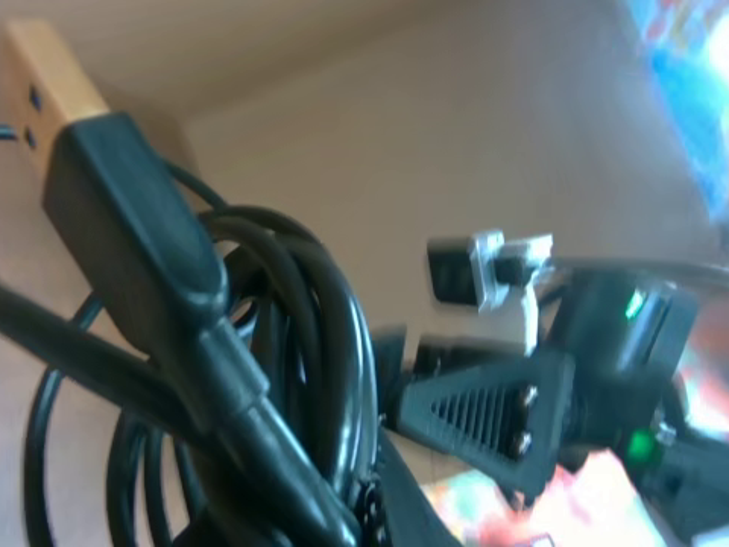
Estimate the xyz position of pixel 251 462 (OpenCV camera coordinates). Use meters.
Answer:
(-0.015, 0.025, 0.064)

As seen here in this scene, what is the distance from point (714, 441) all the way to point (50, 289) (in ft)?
1.67

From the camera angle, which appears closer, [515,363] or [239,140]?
[515,363]

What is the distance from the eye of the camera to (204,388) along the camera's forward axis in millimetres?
63

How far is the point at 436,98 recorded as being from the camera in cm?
86.7

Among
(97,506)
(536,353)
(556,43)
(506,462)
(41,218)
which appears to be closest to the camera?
(506,462)

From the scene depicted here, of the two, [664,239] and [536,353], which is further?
[664,239]

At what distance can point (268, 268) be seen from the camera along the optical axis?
97 mm

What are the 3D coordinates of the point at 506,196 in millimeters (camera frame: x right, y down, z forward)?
(242, -132, 872)

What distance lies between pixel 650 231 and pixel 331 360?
0.92m

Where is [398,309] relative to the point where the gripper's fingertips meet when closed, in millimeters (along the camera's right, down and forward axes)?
(68, 30, 797)

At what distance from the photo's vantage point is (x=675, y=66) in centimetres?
222.8

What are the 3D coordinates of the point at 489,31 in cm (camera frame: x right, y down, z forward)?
(21.0, -41.1, 85.3)

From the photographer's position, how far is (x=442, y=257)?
304 mm

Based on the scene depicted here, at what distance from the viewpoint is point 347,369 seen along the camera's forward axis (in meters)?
0.08

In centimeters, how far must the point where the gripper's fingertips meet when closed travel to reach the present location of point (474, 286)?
20.4

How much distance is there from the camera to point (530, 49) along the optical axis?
85.1cm

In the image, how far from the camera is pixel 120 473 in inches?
4.98

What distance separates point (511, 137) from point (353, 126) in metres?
0.27

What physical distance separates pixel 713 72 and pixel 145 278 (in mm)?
2762

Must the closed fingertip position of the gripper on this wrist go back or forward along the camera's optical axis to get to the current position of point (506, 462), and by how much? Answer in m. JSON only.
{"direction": "forward", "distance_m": 0.120}

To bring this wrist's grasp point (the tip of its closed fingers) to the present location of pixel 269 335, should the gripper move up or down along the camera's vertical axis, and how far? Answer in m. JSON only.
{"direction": "up", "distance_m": 0.023}

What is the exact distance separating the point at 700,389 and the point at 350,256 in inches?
83.48

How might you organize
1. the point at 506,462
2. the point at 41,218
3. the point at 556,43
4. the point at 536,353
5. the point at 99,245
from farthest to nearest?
1. the point at 556,43
2. the point at 41,218
3. the point at 536,353
4. the point at 506,462
5. the point at 99,245

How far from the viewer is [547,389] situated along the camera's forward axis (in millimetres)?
227

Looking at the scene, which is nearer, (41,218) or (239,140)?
(41,218)

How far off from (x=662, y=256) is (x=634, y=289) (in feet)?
2.14
